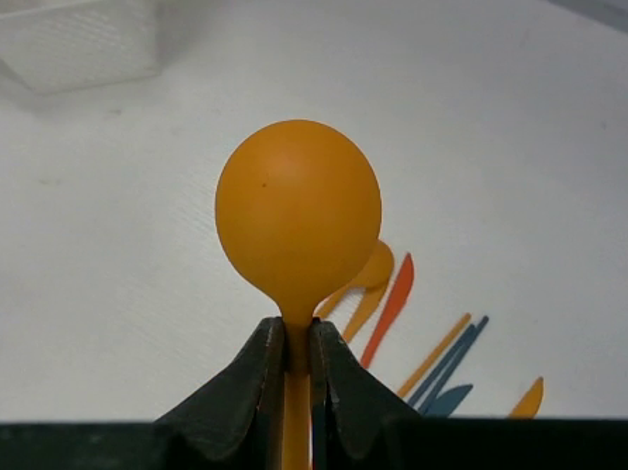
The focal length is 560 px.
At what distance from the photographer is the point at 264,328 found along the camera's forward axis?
0.132m

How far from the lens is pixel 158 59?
0.504 metres

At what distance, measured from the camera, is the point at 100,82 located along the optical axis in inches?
19.84

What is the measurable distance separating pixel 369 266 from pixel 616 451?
1.301 feet

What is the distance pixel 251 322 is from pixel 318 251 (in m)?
0.302

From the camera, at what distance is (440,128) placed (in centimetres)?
46.8

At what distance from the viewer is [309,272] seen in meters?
0.135

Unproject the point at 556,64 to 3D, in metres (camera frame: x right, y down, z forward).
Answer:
(0.206, -0.145, 0.480)

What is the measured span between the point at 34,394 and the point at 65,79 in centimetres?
27.4

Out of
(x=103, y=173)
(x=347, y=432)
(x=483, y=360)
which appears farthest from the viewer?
(x=103, y=173)

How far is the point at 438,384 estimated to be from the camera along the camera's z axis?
1.307 ft

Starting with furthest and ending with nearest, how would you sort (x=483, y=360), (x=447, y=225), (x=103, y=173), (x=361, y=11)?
(x=361, y=11), (x=103, y=173), (x=447, y=225), (x=483, y=360)

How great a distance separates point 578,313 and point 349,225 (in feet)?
1.101

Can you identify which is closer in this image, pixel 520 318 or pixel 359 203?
pixel 359 203

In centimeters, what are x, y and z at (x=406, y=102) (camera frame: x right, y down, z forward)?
(7.8, -11.3, 47.9)

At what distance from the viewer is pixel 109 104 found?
500 millimetres

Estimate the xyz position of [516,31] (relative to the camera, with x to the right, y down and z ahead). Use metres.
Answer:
(0.177, -0.178, 0.494)

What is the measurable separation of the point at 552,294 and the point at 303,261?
33.6 centimetres

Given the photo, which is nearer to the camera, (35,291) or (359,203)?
(359,203)

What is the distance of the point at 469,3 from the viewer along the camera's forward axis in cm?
50.8

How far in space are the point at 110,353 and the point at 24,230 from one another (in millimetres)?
138

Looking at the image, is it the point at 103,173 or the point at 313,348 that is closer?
the point at 313,348

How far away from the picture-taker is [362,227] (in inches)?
5.41
